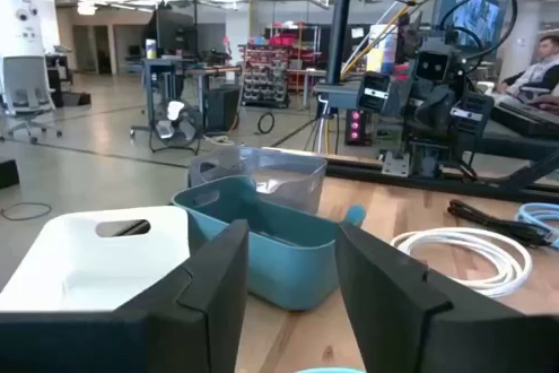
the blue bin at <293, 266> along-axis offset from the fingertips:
8 inches
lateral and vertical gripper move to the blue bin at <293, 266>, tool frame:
right 1 inch, then down 6 inches
